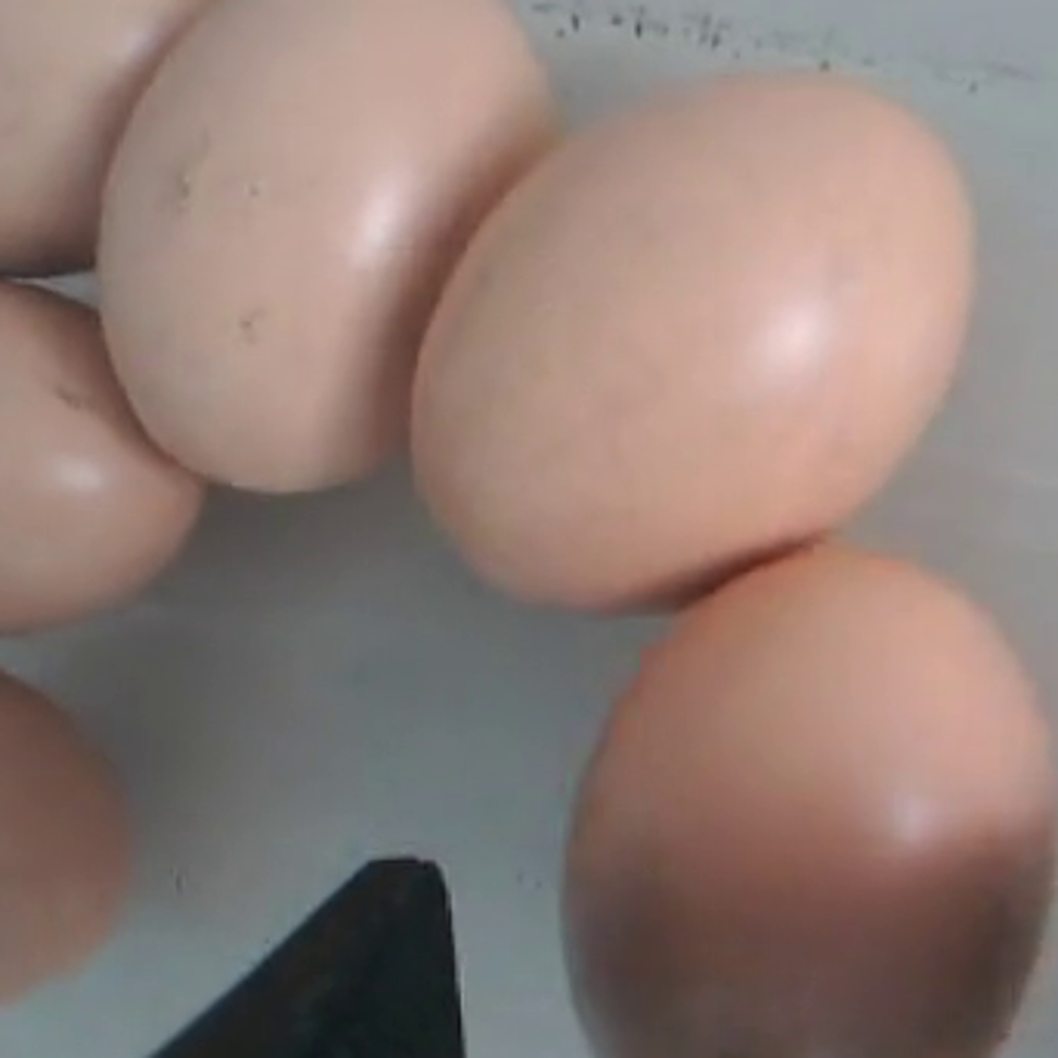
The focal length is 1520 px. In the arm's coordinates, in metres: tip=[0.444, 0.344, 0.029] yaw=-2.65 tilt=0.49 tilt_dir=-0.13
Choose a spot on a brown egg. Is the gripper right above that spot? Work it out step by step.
Brown egg: pixel (808, 873)
Spot straight below the gripper: (779, 966)
Error right in the image: about 0.004 m
Error up in the image: about 0.010 m
Image right, in the arm's axes = (cos(yaw), sin(yaw)) = (cos(-2.65), sin(-2.65)) = (-0.882, -0.472)
Image up, in the arm's axes = (-sin(yaw), cos(yaw)) = (0.472, -0.882)
Move = error right * image right + error up * image up = 0.004 * (-0.882, -0.472) + 0.010 * (0.472, -0.882) = (0.001, -0.011) m
Goal = tip + move = (0.444, 0.344) + (0.001, -0.011) = (0.445, 0.333) m
Length of the move = sqrt(0.001^2 + (-0.011)^2) = 0.011 m
Lined up (within 0.02 m)? 0.011 < 0.02, so yes
